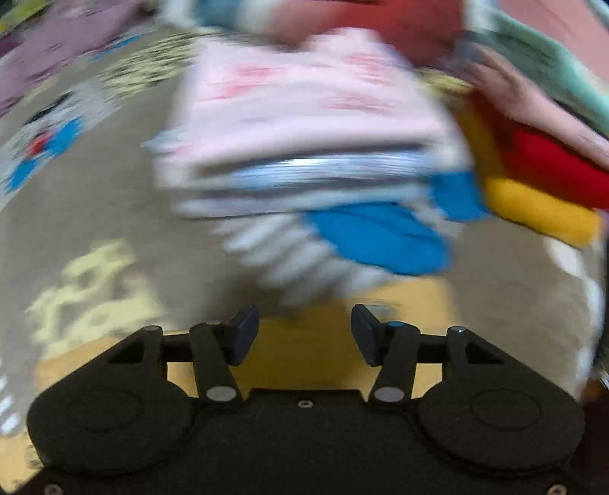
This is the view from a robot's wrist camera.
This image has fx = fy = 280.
- depth of pixel <103, 224> (cm): 23.5
- farthest of pixel <525, 345> and pixel <165, 130>: pixel <165, 130>
- depth at pixel <255, 83> (cm): 19.2
